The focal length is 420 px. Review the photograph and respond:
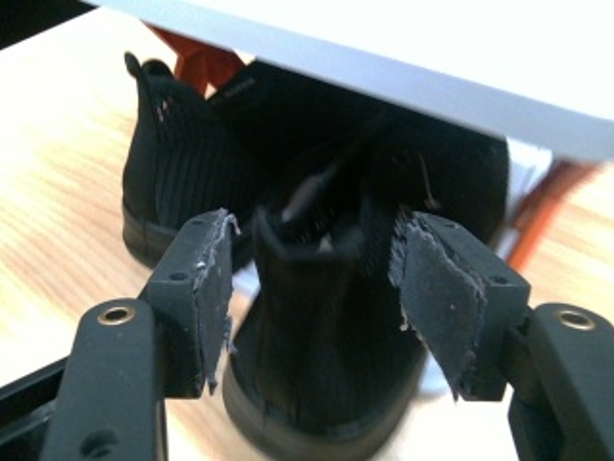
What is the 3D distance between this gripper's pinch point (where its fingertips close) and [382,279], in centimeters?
8.3

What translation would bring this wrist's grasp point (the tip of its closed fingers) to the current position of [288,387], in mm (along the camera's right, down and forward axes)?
(-11, 59, 60)

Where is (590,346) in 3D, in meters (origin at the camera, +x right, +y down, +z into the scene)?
(0.041, 0.017, 0.063)

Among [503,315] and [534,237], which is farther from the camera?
[534,237]

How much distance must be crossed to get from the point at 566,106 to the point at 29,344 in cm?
27.3

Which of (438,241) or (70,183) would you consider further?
(70,183)

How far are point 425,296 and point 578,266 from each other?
0.778 feet

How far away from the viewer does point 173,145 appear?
19.4 centimetres

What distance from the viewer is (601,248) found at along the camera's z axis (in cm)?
29.2

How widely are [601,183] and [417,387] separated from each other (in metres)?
0.246

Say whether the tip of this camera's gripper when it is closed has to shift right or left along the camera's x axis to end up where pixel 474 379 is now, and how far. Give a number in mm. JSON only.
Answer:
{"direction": "right", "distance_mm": 29}

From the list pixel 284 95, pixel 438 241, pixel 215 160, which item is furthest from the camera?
pixel 284 95

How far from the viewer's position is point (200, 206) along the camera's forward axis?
8.49 inches

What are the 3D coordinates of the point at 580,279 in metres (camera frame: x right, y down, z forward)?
(0.174, 0.031, 0.274)

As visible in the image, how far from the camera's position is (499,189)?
236 mm

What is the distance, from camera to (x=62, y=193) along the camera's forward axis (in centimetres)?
30.9

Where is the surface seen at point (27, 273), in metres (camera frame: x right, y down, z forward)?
(-0.182, 0.028, 0.262)

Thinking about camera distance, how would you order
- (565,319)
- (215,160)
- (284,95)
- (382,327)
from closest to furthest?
(565,319) → (382,327) → (215,160) → (284,95)

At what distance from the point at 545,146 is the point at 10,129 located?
1.367 ft

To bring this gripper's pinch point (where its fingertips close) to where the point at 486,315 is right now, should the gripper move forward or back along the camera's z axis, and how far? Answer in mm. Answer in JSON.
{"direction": "back", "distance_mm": 37}

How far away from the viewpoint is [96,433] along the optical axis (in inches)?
1.81

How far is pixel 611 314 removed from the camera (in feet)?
0.850

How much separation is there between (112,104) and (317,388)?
33.8 centimetres

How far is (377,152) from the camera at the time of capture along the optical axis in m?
0.199

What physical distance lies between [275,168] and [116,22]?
38.5cm

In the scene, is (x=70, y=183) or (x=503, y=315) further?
(x=70, y=183)

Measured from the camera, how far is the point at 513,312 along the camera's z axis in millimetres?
75
